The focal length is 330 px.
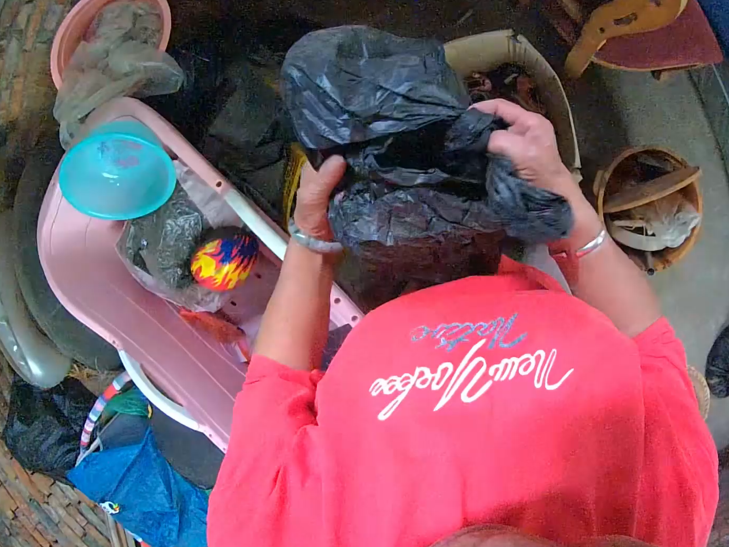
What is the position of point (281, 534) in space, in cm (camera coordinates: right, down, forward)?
(-5.7, 16.5, 15.3)

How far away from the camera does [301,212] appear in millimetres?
333

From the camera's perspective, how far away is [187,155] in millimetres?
622

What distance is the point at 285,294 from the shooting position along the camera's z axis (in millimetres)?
355

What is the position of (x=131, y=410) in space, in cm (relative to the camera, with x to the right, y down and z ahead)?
(-86.7, 48.5, 89.1)

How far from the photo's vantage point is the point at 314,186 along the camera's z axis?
0.310 m

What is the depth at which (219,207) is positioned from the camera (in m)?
0.832

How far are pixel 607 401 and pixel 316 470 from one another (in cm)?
20.5

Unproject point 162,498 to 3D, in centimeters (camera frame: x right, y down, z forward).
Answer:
(-81.9, 86.2, 85.9)

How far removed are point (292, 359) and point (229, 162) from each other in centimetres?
73.8

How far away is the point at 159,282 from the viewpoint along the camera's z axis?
0.834 metres

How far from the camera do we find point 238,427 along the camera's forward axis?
257mm

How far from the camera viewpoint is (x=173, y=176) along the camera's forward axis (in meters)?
0.682

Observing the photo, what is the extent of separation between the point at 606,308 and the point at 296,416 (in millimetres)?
297

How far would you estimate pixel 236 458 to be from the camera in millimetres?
220
